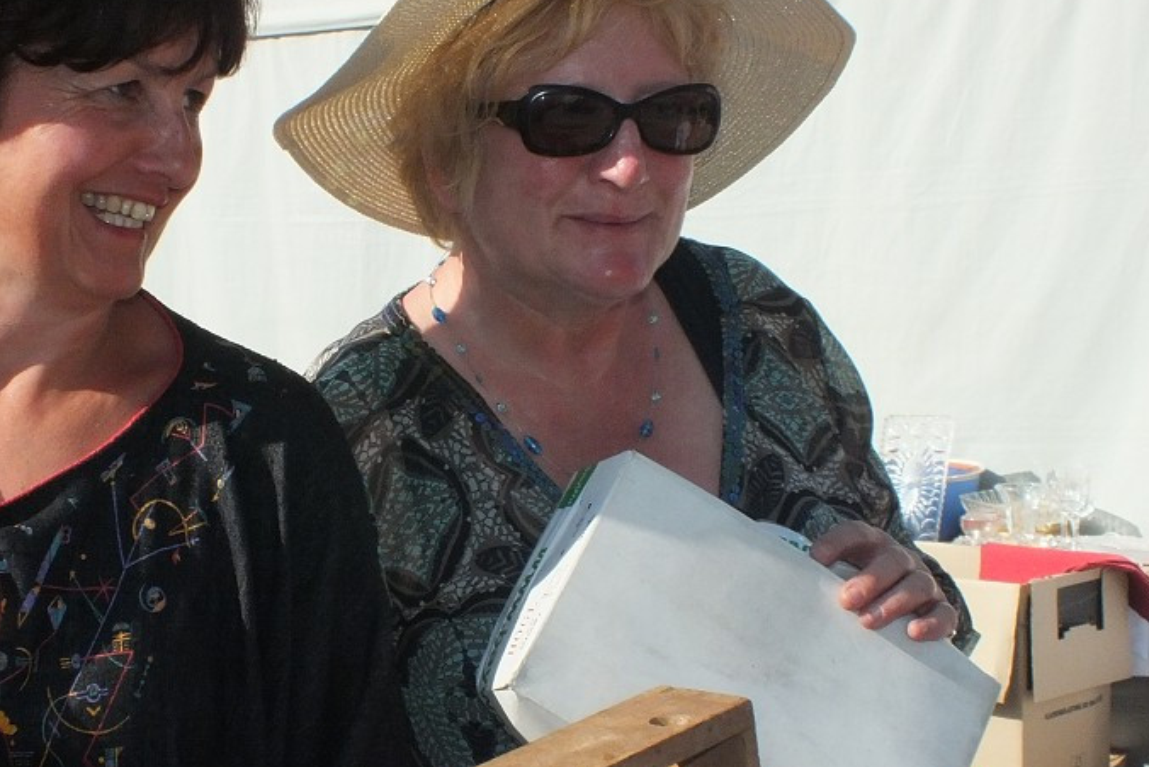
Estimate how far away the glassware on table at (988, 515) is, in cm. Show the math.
Edge pixels: (984, 492), (984, 544)
Physical size ≈ 12.3 cm
Apparent size = 544 - 492 = 52 px
Focal length ≈ 1600 px
Depth = focal length · physical size / apparent size = 1600 · 12.3 / 52 = 378.5 cm
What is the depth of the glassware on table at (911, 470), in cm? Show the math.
Edge pixels: (922, 416), (914, 541)
Physical size ≈ 30.7 cm
Apparent size = √((922 - 914)² + (541 - 416)²) = 125 px
Depth = focal length · physical size / apparent size = 1600 · 30.7 / 125 = 393.0 cm
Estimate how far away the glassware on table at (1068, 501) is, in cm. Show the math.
Edge pixels: (1054, 470), (1077, 540)
Physical size ≈ 18.0 cm
Apparent size = √((1077 - 1054)² + (540 - 470)²) = 74 px
Depth = focal length · physical size / apparent size = 1600 · 18.0 / 74 = 389.2 cm
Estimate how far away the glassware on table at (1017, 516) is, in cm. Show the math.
Edge pixels: (1015, 482), (1027, 543)
Physical size ≈ 14.6 cm
Apparent size = √((1027 - 1015)² + (543 - 482)²) = 62 px
Depth = focal length · physical size / apparent size = 1600 · 14.6 / 62 = 376.8 cm
